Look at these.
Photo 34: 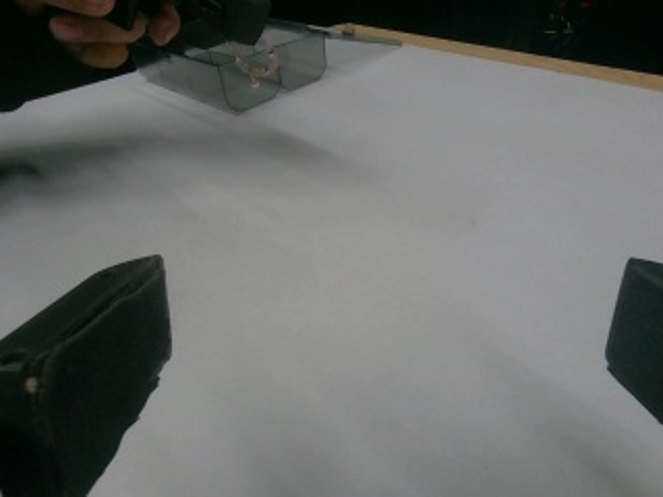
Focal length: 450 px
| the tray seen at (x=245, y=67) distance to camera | 38.8 cm |
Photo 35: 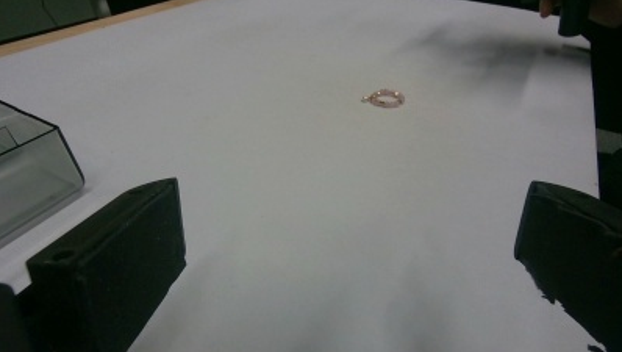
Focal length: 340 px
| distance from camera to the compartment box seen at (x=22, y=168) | 15.8 cm |
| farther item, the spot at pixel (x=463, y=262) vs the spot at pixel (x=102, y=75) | The spot at pixel (x=102, y=75) |
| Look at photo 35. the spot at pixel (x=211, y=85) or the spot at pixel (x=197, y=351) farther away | The spot at pixel (x=211, y=85) |
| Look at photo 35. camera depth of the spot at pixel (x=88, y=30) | 40.0 cm |
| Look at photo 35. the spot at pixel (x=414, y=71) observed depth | 33.4 cm |
